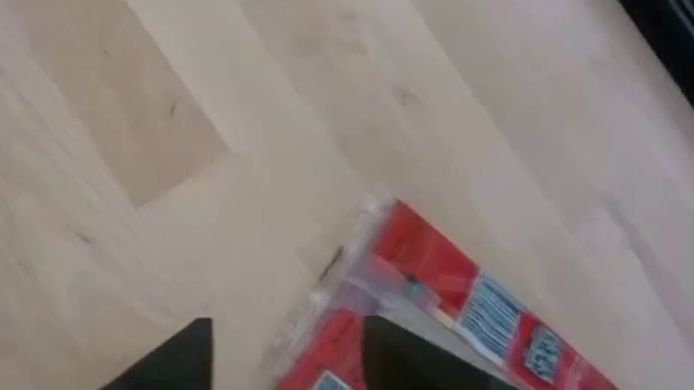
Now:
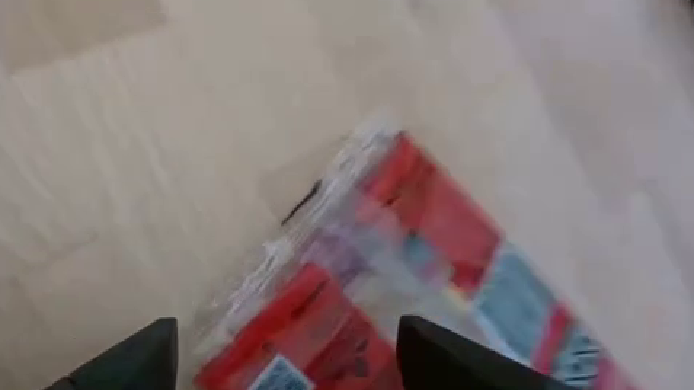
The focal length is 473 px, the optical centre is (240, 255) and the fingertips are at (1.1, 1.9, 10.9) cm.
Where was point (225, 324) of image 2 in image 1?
[289, 353]
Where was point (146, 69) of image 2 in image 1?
[221, 188]
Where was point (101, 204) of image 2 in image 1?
[202, 285]
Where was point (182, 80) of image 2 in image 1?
[245, 192]
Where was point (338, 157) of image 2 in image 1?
[355, 227]
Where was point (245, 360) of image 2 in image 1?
[304, 375]
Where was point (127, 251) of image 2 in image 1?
[221, 313]
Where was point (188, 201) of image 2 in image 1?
[256, 275]
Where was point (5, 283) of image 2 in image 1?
[150, 340]
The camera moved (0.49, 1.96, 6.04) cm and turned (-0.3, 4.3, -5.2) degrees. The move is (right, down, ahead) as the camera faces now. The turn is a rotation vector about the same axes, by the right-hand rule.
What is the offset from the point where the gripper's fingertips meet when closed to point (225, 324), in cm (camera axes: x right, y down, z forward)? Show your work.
Match in image 1: (289, 353)
Lens distortion: small
Without the rotation = (289, 353) rotated by (0.3, -4.3, 5.2) degrees = (244, 352)
Parallax in y = 352 - 324 = 28 px
Pixels from centre = 352 - 255 = 97 px
Depth = (focal length * move down - pixels from centre * move ahead) / parallax = (473 * 1.96 - 97 * 6.04) / 28 = (927.08 - 585.88) / 28 = 341.2 / 28 = 12.2 cm
Right of the camera = (x - centre x) * depth / focal length = (225 - 240) * 12.2 / 473 = -0.4 cm
Down from the camera = (y - centre y) * depth / focal length = (324 - 255) * 12.2 / 473 = 1.8 cm
Offset = (right, down, depth) - fingertips = (-0.4, 1.8, 12.2) - (1.1, 1.9, 10.9) = (-1.5, -0.1, 1.3) cm
Is that point where the fingertips would close? maybe
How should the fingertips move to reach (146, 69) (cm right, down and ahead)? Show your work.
Match in image 1: (221, 188)
Lens distortion: small
Without the rotation = (221, 188) rotated by (0.3, -4.3, 5.2) degrees = (192, 182)
Parallax in y = 182 - 69 = 113 px
Pixels from centre = 182 - 255 = -73 px
Depth = (focal length * move down - pixels from centre * move ahead) / parallax = (473 * 1.96 - (-73) * 6.04) / 113 = (927.08 - (-440.92)) / 113 = 1368 / 113 = 12.1 cm
Right of the camera = (x - centre x) * depth / focal length = (146 - 240) * 12.1 / 473 = -2.4 cm
Down from the camera = (y - centre y) * depth / focal length = (69 - 255) * 12.1 / 473 = -4.8 cm
Offset = (right, down, depth) - fingertips = (-2.4, -4.8, 12.1) - (1.1, 1.9, 10.9) = (-3.5, -6.7, 1.2) cm
Is that point where the fingertips would close? no
